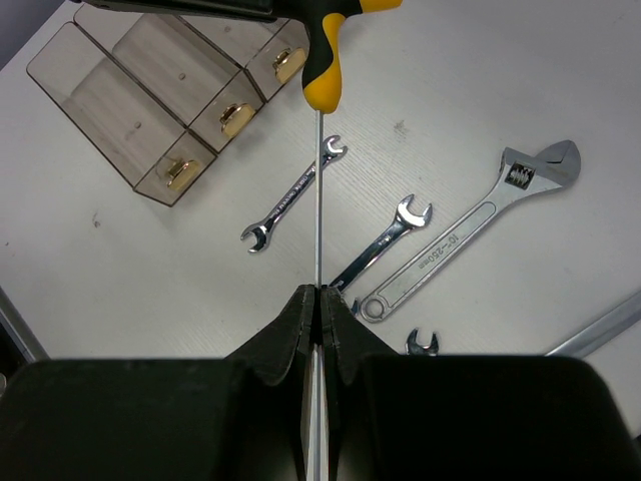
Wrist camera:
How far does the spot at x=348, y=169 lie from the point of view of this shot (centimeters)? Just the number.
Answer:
40.1
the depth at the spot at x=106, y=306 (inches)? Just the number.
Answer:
17.0
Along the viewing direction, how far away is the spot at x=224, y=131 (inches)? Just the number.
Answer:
15.5
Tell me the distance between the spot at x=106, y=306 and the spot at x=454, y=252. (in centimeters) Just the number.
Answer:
36.9
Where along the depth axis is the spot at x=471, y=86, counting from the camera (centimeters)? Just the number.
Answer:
39.1
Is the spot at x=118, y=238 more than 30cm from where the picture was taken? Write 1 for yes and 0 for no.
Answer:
1
